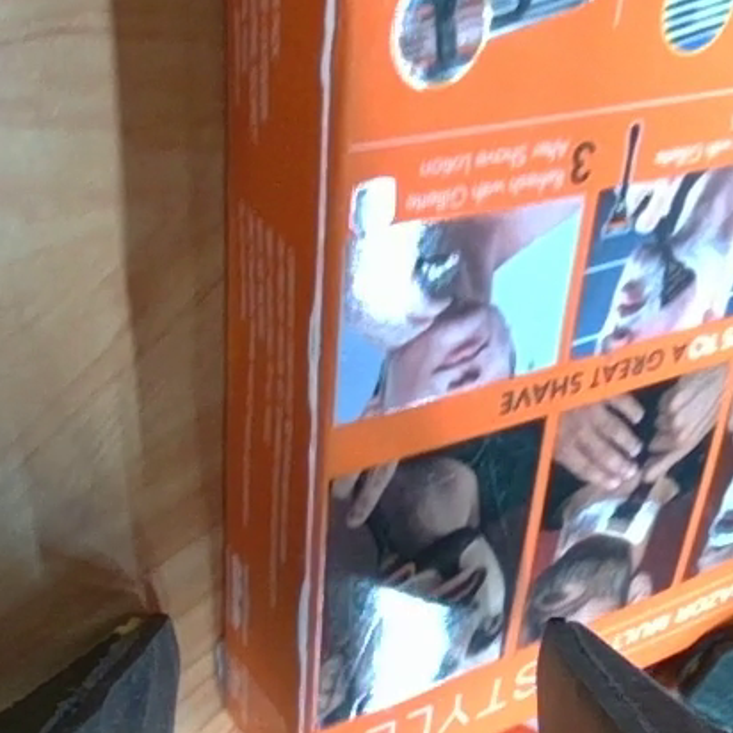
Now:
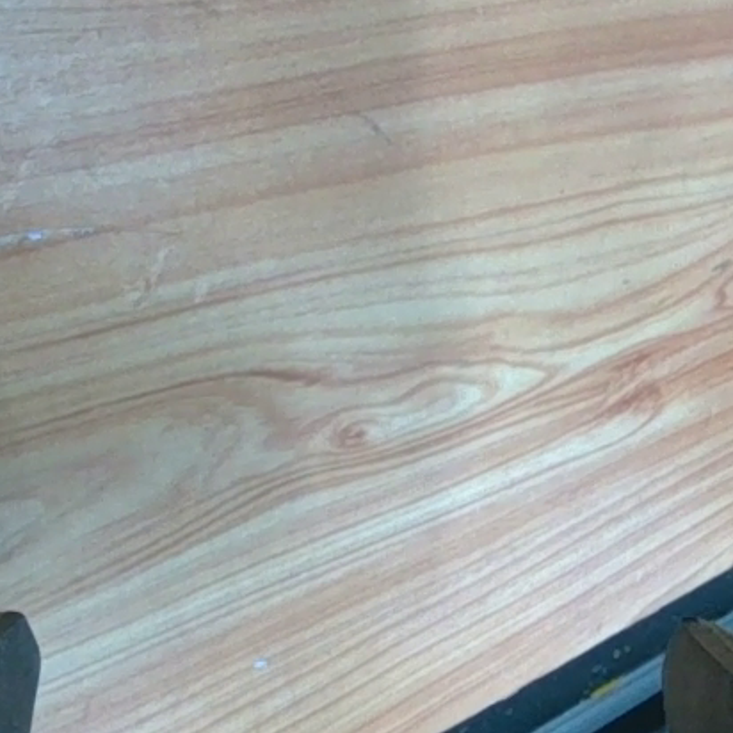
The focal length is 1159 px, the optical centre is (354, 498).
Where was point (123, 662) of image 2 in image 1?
out of view
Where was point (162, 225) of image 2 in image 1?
out of view
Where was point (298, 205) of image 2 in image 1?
out of view
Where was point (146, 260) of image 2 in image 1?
out of view
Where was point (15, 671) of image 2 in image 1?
on the gripper
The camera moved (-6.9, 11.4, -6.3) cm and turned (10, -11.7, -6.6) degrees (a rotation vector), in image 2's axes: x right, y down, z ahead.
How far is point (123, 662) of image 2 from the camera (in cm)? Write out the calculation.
In image 1: out of view, so can't triangulate
Estimated depth ≈ 17.7 cm
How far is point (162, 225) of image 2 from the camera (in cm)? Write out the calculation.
In image 1: out of view, so can't triangulate
Estimated depth ≈ 15.1 cm
